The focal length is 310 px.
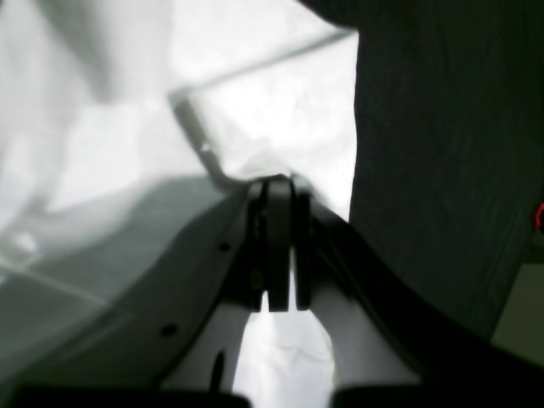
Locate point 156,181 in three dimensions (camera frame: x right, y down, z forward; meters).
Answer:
(-0.032, -0.006, 0.088)

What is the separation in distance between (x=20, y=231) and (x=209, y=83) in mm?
59

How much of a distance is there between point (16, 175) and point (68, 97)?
2.0 centimetres

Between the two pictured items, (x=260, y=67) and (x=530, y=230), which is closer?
(x=260, y=67)

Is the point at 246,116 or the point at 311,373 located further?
the point at 311,373

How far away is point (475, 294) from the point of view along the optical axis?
0.358 metres

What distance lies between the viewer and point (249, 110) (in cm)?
10.0

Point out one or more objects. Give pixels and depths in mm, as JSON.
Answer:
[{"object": "red clamp", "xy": [542, 217], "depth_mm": 514}]

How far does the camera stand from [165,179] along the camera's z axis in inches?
3.51

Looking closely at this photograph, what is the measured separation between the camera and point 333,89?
0.119 m

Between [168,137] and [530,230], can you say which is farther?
[530,230]

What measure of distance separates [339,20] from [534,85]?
322 millimetres

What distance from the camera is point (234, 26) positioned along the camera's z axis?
8.9 centimetres

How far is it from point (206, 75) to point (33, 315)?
0.075 m

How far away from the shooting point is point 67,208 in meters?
0.076

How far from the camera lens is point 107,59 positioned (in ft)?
0.237

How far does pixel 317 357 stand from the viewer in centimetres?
16.3

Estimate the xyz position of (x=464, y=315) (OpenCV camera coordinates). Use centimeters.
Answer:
(22.6, 13.0, 35.2)
